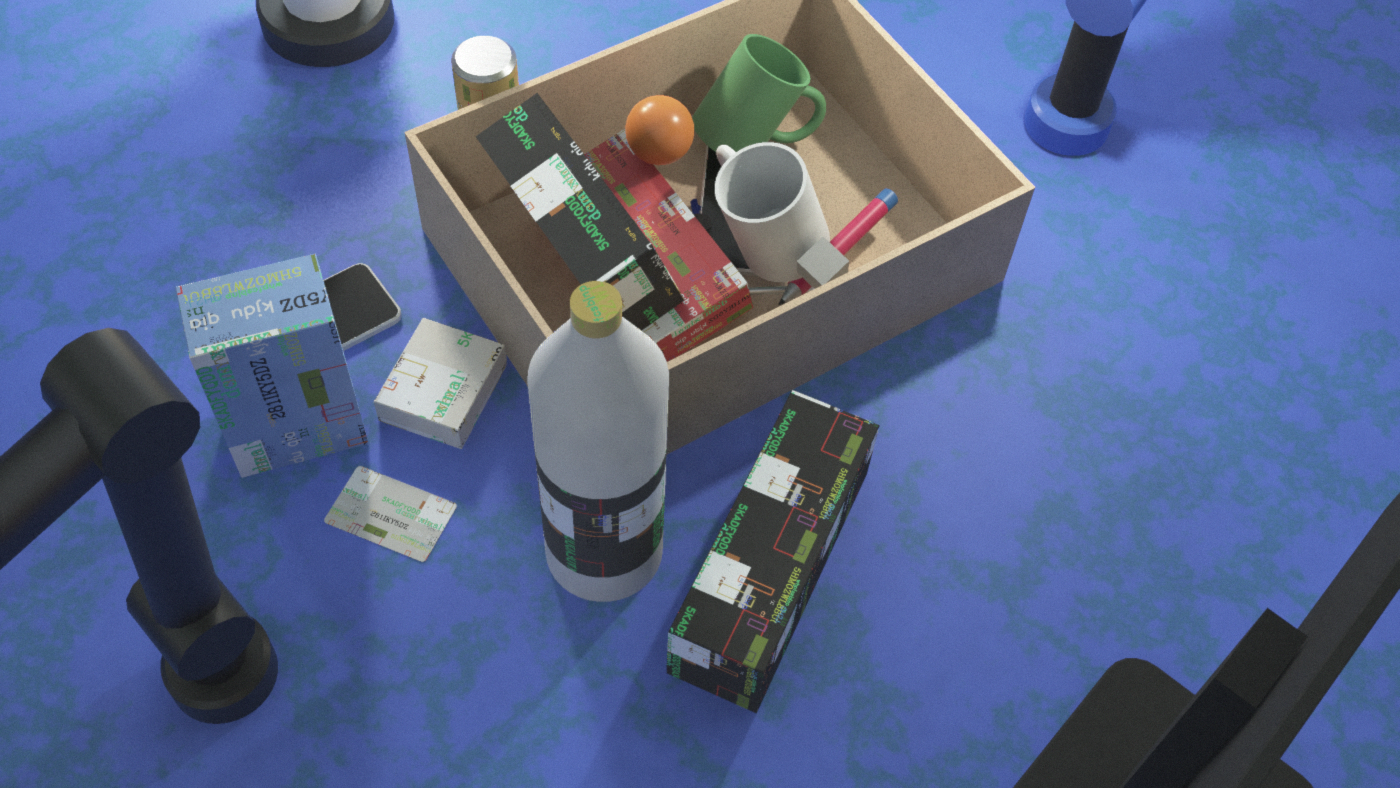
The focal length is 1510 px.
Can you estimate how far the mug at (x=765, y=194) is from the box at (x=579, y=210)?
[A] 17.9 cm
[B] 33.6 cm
A
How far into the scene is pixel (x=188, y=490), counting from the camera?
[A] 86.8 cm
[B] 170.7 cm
A
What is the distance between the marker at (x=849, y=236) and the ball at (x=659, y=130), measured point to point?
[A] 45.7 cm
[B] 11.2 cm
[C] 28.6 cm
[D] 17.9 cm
D
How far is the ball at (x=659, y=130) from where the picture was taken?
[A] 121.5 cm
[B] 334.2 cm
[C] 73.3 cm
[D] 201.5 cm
A
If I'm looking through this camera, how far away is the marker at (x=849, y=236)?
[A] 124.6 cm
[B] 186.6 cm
A
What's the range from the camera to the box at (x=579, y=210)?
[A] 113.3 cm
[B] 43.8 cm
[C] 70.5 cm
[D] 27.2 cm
A
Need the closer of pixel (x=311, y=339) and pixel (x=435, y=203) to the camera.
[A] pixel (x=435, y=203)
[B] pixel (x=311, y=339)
B
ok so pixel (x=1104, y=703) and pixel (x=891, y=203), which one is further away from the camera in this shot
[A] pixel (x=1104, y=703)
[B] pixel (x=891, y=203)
B
